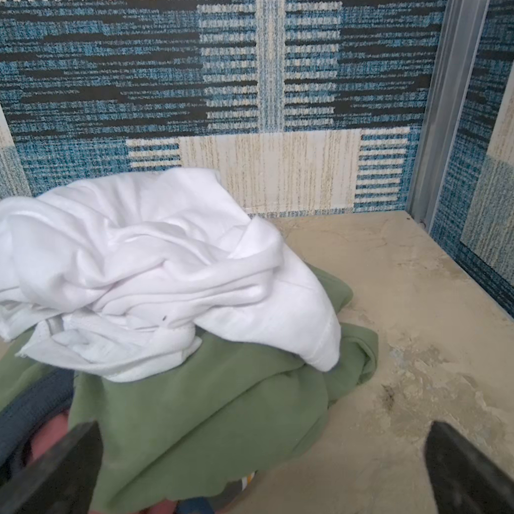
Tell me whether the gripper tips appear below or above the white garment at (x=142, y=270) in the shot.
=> The gripper tips appear below the white garment at (x=142, y=270) in the shot.
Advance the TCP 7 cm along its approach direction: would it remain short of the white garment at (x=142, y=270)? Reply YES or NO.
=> YES
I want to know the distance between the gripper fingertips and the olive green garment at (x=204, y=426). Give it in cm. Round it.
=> It measures 7 cm.
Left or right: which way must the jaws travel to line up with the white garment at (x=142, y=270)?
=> Pretty sure it's left.
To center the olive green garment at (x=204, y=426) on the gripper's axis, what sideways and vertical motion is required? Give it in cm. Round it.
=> It's 3 cm left and 5 cm down in the gripper's frame.
